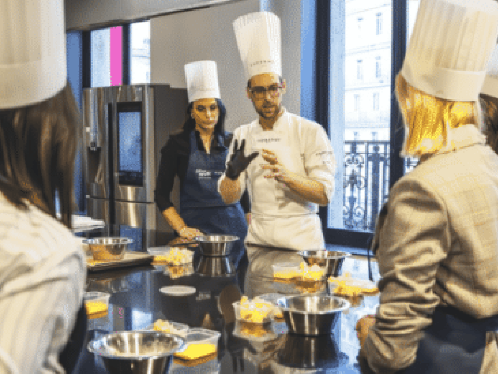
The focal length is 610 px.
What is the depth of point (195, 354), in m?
1.237
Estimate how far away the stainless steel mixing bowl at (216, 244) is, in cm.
235.5
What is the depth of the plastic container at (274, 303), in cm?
163.6
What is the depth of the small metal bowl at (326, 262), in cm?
200.6
